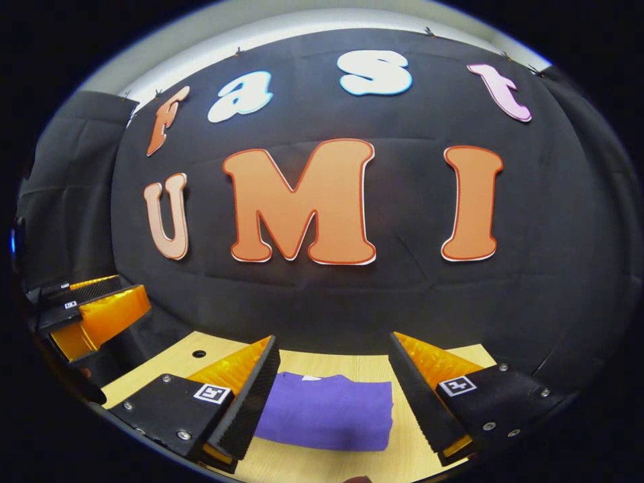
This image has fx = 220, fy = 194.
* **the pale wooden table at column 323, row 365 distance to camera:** 56.3 cm
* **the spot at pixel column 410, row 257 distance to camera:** 44.8 cm
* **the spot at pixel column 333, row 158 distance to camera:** 40.8 cm
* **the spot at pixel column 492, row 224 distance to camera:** 38.4 cm
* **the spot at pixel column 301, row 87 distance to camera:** 38.6 cm
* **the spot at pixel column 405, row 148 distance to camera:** 37.7 cm
